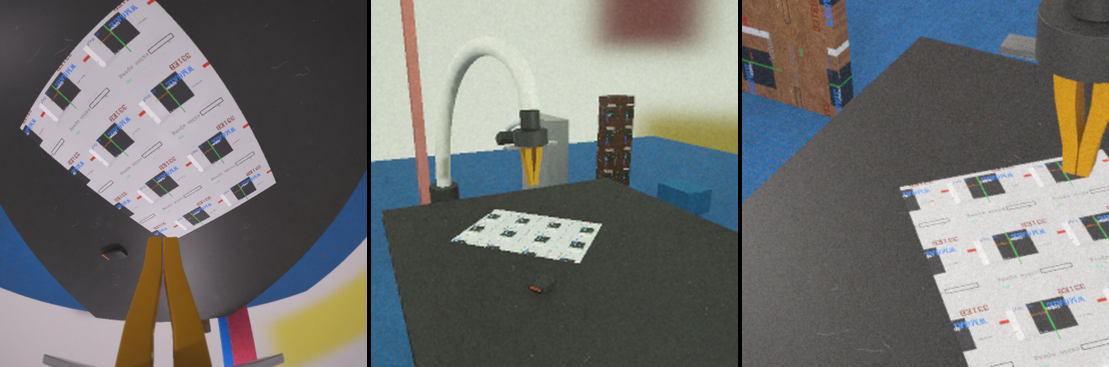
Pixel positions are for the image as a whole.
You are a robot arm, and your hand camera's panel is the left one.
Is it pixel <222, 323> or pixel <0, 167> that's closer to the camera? pixel <0, 167>
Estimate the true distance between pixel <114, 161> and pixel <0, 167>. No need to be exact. approximately 195mm
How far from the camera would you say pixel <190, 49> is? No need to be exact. approximately 150mm
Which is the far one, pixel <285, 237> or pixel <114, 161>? pixel <285, 237>
